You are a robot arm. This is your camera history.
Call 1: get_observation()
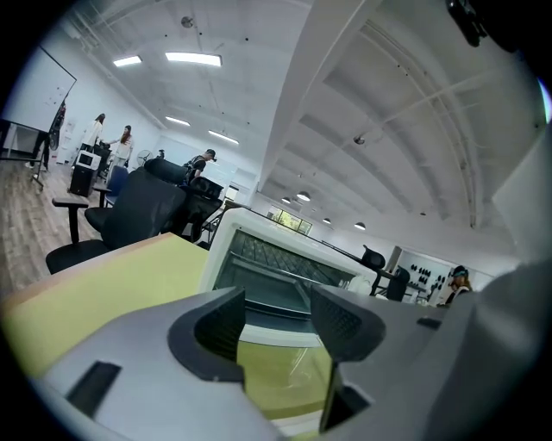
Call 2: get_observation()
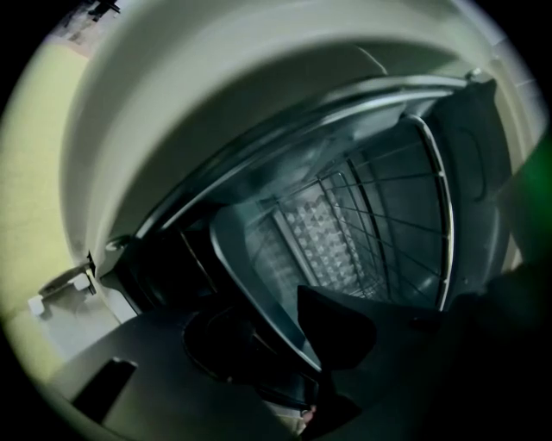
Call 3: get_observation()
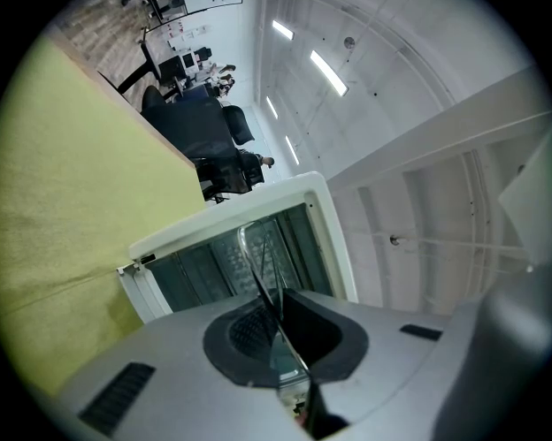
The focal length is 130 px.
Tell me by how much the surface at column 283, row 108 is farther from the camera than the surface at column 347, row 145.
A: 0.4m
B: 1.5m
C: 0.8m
B
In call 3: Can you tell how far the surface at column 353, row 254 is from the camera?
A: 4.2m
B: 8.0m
A
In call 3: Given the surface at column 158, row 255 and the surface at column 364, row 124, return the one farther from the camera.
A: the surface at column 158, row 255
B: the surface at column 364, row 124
B
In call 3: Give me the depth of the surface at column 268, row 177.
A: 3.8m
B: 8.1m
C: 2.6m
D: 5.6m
D
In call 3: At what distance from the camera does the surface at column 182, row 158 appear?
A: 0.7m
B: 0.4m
B
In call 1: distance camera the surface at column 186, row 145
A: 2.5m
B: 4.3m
B
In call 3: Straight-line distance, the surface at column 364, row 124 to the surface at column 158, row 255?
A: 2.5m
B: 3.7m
B
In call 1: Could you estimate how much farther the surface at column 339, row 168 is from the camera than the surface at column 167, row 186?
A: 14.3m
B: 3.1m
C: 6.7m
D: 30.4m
B
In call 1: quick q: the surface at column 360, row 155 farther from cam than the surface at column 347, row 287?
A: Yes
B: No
A
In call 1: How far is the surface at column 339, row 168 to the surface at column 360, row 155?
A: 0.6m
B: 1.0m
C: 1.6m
B
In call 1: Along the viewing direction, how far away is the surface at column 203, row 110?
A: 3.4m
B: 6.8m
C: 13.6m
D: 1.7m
A
